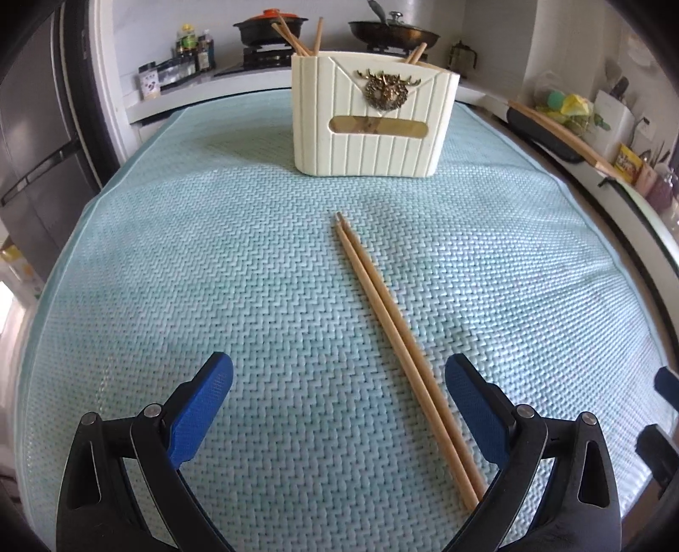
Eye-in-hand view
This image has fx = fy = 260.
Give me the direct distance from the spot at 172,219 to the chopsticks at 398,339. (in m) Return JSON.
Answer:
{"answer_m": 0.228}
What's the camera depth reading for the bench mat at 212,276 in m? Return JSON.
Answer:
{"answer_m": 0.174}
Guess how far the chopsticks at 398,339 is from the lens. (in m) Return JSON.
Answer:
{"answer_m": 0.145}
